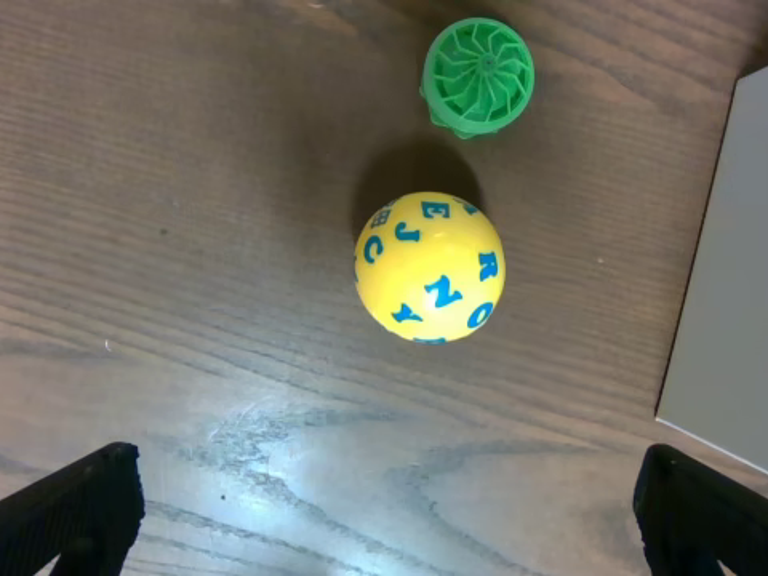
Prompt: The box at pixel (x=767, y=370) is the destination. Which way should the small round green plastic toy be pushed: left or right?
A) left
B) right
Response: B)

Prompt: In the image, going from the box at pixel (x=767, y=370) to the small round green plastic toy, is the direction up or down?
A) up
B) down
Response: A)

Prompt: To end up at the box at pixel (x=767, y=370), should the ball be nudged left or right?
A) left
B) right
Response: B)

